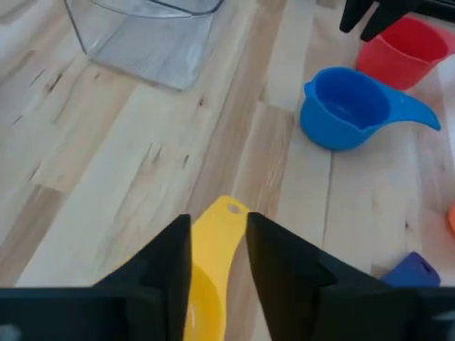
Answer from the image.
Name the side of the red cup @ (392,52) where the yellow measuring cup @ (220,226) isn't, right or left.
Right.
If this were one lens of a stereo pair, which would show the smaller disparity between left and right images: the yellow measuring cup @ (220,226) or the light blue cup @ (353,104)?
The light blue cup.
If y increases upward from the bottom of the image, is the y of the red cup @ (392,52) minus the y of the yellow measuring cup @ (220,226) positive or negative?
Positive.
A sideways reach starts at the light blue cup @ (353,104) and ends at the yellow measuring cup @ (220,226). Which image direction is that, right or left?
Left.
Does the red cup @ (392,52) fall inside the left half of the frame?
No.
Would turning the camera to the left make the light blue cup @ (353,104) drift toward the edge of the frame?
Yes.
